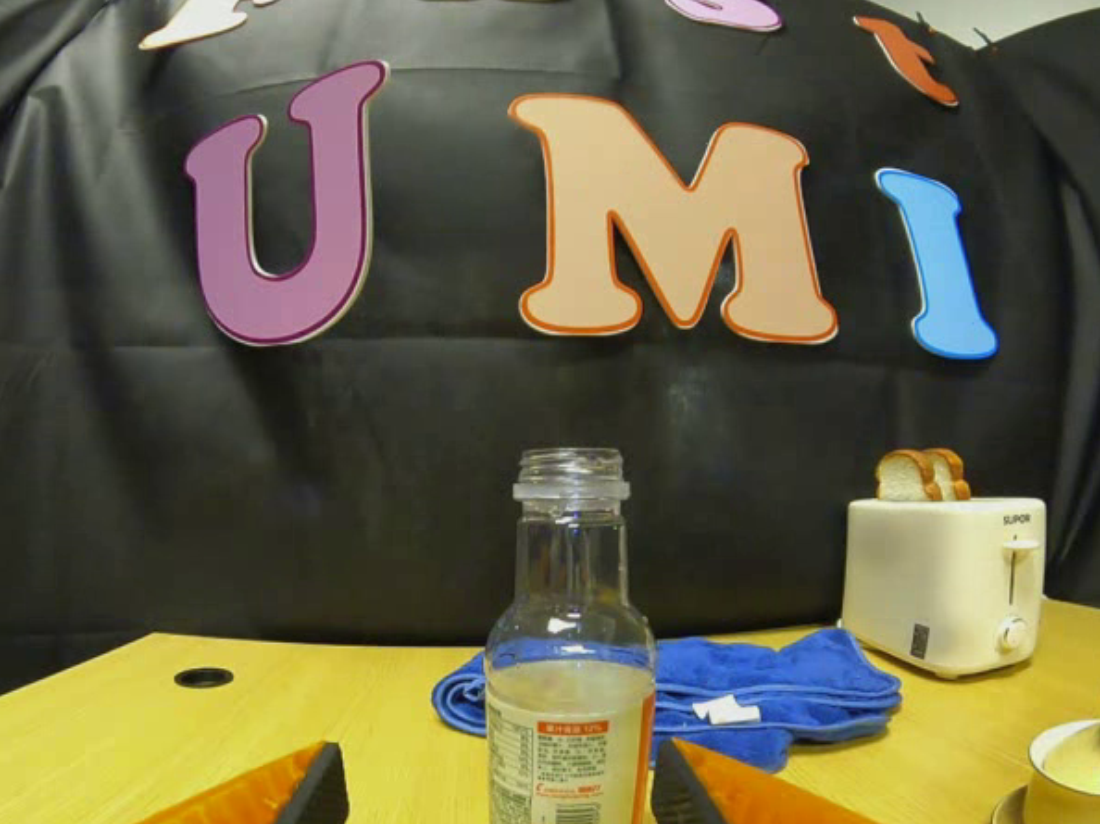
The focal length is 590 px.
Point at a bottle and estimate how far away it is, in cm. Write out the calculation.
Pixel: (569, 654)
Endpoints: (487, 676), (654, 676)
Span in pixels = 654 − 487 = 167 px
Physical span ≈ 5.5 cm
Depth = focal length × physical span / span in pixels = 590 × 5.5 / 167 = 19.4 cm
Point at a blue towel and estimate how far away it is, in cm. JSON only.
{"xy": [825, 695], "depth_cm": 33.7}
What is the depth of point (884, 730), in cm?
30.1
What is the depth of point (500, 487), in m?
0.533
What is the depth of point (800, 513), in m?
0.543
